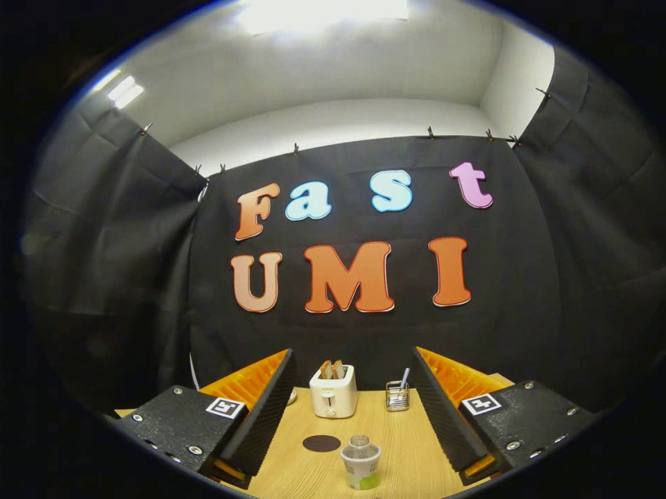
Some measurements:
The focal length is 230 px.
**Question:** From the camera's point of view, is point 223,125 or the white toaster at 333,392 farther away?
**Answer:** Point 223,125.

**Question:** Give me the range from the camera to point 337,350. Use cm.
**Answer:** About 75.5 centimeters.

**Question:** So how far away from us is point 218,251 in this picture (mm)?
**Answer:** About 1071 millimeters.

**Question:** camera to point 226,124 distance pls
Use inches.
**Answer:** About 87.2 inches.

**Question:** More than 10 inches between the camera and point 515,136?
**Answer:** Yes.

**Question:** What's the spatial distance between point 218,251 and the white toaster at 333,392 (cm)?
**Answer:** About 92.9 centimeters.

